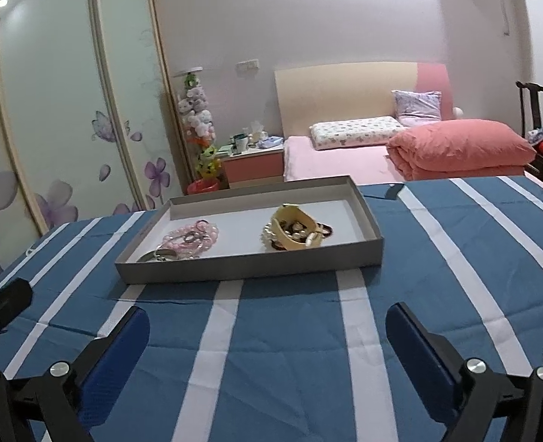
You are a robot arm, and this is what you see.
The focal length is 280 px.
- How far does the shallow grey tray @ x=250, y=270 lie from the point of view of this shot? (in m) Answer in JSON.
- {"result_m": 0.31}
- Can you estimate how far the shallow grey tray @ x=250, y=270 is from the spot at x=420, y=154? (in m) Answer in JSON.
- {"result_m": 1.04}
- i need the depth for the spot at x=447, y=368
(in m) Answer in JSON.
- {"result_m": 0.06}
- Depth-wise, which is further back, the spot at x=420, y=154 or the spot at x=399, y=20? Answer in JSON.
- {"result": "spot at x=399, y=20"}
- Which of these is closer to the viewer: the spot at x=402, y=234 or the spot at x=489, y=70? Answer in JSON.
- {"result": "spot at x=402, y=234"}
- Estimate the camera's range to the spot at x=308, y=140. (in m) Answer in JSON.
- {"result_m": 2.07}
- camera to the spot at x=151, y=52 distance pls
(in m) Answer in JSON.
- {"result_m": 1.83}
